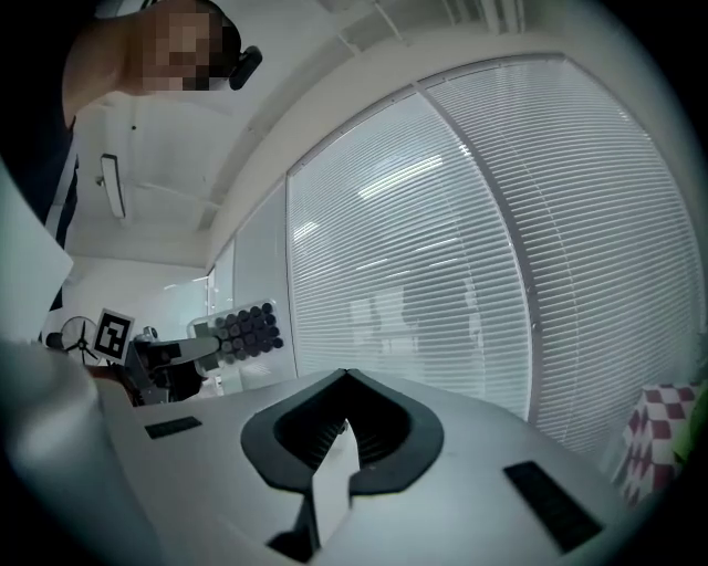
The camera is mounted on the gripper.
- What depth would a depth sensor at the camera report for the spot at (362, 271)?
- Around 638 millimeters
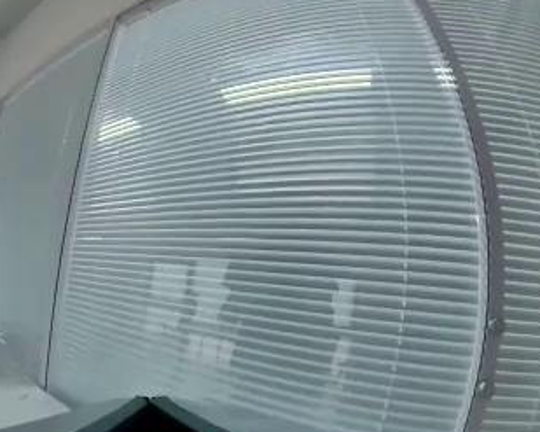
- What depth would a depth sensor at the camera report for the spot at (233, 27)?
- Around 673 millimeters
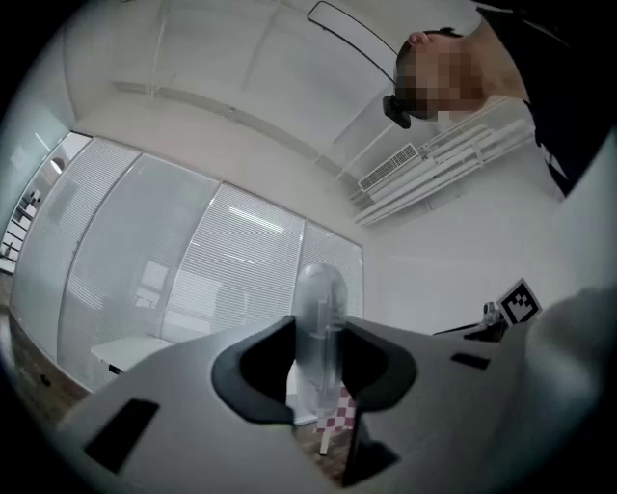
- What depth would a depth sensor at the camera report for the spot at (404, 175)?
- Around 1394 millimeters
